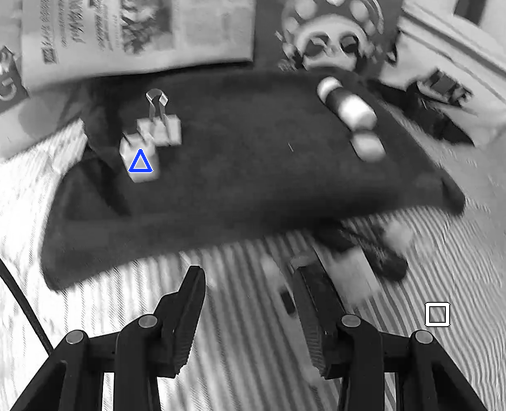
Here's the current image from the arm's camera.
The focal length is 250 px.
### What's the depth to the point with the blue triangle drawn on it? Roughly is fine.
19 centimeters.

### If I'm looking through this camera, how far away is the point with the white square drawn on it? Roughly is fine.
15 centimeters.

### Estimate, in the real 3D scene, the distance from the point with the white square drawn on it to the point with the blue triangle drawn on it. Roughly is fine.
28 centimeters.

